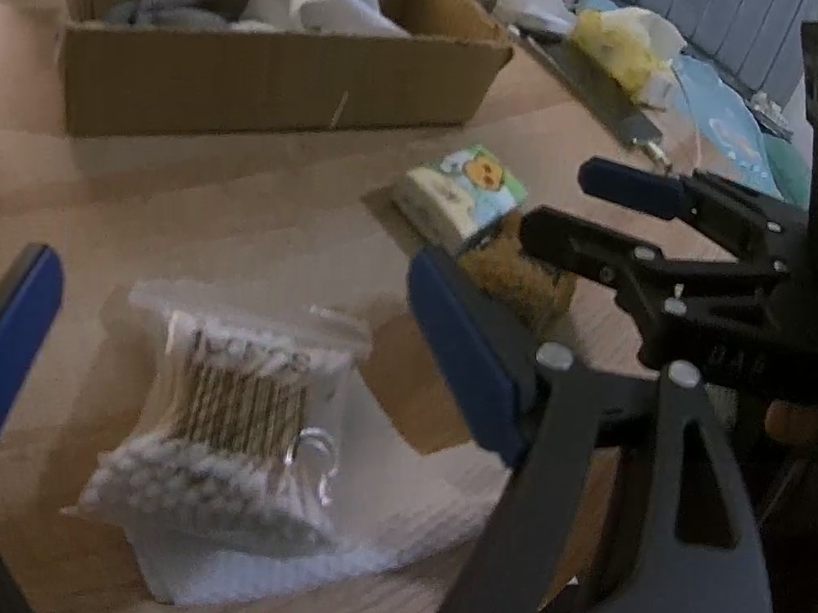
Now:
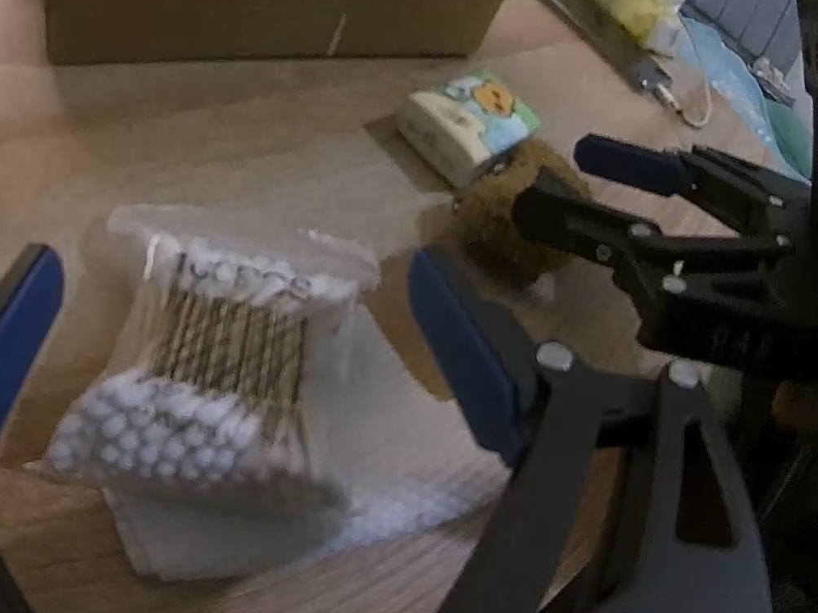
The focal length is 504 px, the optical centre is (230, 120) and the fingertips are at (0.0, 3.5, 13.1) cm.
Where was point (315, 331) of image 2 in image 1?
[312, 398]
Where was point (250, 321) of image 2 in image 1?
[258, 389]
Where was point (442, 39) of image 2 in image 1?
[439, 109]
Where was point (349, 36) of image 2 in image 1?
[350, 110]
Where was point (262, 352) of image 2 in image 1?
[268, 416]
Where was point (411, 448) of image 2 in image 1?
[395, 496]
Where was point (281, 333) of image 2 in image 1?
[284, 400]
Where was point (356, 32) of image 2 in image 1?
[357, 106]
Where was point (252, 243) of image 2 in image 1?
[257, 318]
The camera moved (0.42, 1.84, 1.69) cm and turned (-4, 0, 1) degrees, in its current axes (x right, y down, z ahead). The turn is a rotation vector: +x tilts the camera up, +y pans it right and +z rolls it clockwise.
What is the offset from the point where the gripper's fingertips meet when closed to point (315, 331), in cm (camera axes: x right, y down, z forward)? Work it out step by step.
Same point in image 1: (312, 398)
Lens distortion: too large to triangulate
Depth ~ 11.9 cm
Right of the camera ~ 2.2 cm
Down from the camera ~ 5.4 cm
From the fingertips = (right, down, depth) - fingertips = (2.2, 5.4, 11.9) - (0.0, 3.5, 13.1) = (2.2, 1.9, -1.2) cm
Would the fingertips close on that exact spot? maybe
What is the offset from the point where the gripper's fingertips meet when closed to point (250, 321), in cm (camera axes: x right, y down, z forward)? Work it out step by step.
Same point in image 1: (258, 389)
Lens distortion: too large to triangulate
Depth ~ 11.7 cm
Right of the camera ~ 0.5 cm
Down from the camera ~ 4.9 cm
From the fingertips = (right, down, depth) - fingertips = (0.5, 4.9, 11.7) - (0.0, 3.5, 13.1) = (0.5, 1.4, -1.4) cm
Would the fingertips close on that exact spot? maybe
